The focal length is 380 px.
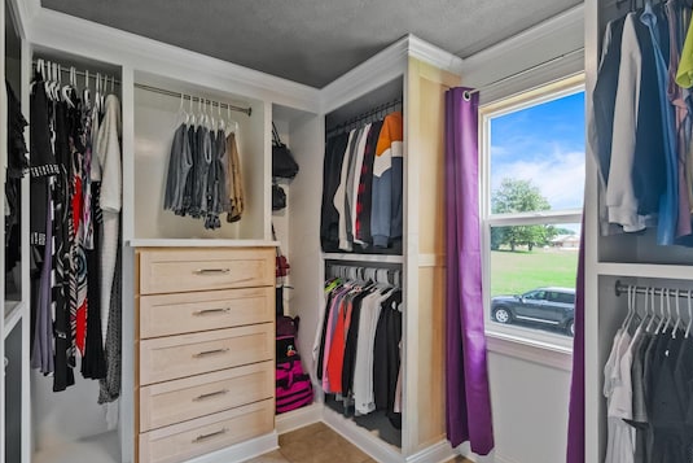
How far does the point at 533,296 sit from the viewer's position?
2030 millimetres

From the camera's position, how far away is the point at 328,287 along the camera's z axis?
8.43 feet

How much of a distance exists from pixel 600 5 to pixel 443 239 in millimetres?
1199

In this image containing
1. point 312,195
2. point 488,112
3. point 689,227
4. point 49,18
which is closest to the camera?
point 689,227

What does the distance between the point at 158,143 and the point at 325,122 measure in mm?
1126

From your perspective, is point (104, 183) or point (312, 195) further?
point (312, 195)

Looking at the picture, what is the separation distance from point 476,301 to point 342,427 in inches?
47.0

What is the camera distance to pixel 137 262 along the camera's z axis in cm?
182

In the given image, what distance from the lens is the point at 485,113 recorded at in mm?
2255

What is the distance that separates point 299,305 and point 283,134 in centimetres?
130

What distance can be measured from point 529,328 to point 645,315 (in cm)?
68

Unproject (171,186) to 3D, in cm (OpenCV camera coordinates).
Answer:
(-101, -26, 218)

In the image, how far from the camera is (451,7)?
1756 mm

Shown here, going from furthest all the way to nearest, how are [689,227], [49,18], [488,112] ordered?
[488,112] > [49,18] > [689,227]

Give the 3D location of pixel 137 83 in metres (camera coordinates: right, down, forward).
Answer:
(-1.18, -0.83, 2.15)

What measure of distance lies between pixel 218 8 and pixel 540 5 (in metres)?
1.44

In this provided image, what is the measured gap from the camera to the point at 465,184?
206cm

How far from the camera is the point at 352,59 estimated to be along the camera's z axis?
2.21m

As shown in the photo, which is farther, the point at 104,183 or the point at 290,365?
the point at 290,365

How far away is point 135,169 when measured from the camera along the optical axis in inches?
88.4

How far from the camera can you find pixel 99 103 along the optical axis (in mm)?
1940

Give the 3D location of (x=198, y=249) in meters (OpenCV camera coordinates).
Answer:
(-0.79, 0.10, 2.01)

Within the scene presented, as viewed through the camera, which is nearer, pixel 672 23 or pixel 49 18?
pixel 672 23
